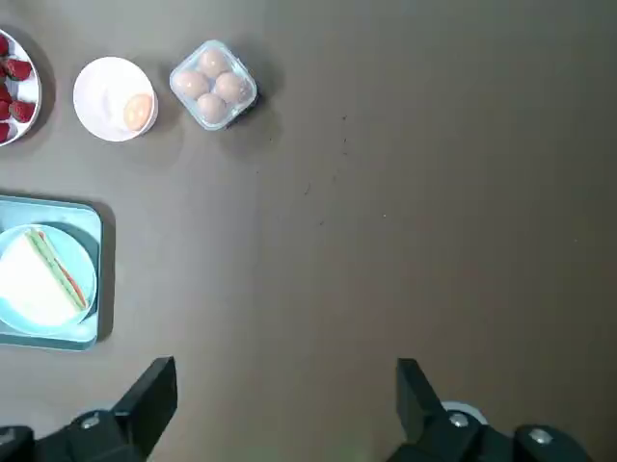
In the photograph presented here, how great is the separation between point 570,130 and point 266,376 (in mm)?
647

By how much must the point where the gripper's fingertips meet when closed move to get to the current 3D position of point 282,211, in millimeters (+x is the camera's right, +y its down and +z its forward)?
(-35, -90, 455)

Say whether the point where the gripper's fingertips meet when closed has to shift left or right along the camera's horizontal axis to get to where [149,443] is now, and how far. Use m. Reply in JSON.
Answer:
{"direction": "left", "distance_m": 0.042}

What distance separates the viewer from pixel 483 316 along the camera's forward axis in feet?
2.079

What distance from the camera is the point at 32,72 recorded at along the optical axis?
572 millimetres

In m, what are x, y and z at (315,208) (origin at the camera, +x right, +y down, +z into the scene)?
(0.010, -0.040, 0.610)

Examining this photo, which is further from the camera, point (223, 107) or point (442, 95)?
point (442, 95)

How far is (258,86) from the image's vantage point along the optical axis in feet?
1.918

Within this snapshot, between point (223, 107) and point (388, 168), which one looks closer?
point (223, 107)

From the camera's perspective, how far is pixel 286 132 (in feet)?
1.949

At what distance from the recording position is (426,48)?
0.577 meters

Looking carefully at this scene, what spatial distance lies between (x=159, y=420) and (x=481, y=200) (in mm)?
598

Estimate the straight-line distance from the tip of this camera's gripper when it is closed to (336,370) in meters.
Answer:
0.528

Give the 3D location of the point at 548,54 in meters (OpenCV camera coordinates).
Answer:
(0.372, -0.279, 0.578)

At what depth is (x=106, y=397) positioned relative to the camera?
65.3 centimetres

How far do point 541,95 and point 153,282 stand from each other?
2.293ft

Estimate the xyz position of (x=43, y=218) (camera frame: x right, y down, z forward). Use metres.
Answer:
(-0.436, -0.024, 0.608)

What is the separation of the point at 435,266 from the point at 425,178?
14.7 cm

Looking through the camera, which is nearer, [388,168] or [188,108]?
[188,108]

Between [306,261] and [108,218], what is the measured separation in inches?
13.14

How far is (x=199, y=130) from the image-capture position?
1.948ft

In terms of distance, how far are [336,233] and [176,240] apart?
0.265 meters

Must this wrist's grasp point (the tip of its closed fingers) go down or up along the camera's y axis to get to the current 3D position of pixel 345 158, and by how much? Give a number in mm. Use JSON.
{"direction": "up", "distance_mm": 174}

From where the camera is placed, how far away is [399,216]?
61.2 cm

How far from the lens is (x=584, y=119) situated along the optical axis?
1.938 ft
